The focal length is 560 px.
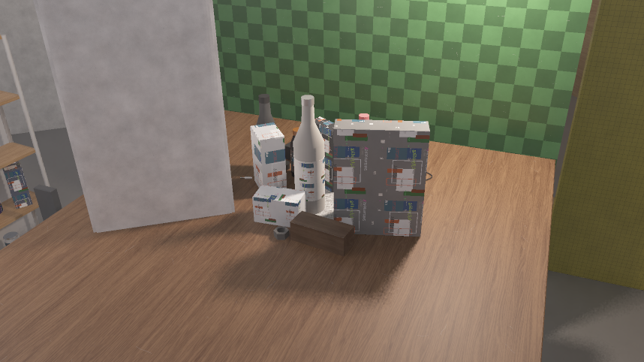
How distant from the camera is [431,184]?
5.055 ft

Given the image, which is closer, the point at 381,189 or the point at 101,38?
the point at 101,38

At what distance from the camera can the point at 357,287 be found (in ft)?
3.839

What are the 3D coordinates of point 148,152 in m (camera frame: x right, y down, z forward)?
(-0.402, -0.065, 1.292)

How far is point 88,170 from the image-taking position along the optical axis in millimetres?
1277

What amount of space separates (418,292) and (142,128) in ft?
2.321

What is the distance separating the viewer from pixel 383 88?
1.867 m

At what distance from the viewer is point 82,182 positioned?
1.290 meters

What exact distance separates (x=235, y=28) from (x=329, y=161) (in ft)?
2.523

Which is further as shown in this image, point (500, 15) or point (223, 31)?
point (223, 31)

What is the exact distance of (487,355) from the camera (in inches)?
39.49

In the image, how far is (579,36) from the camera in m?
1.571

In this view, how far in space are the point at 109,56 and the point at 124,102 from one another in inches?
4.10

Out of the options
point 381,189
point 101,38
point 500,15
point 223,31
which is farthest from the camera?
point 223,31

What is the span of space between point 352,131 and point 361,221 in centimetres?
23.5

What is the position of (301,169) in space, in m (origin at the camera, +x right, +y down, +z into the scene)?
(-0.050, -0.028, 1.355)

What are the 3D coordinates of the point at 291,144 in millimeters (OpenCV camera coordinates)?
(-84, -100, 1540)

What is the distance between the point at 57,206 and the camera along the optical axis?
2.389m

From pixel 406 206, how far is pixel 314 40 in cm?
82.7

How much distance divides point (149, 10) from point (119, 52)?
10.9 centimetres

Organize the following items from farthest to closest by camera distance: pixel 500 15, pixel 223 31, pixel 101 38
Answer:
pixel 223 31 > pixel 500 15 > pixel 101 38

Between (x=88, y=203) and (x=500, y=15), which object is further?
(x=500, y=15)

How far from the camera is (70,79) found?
1.173 m
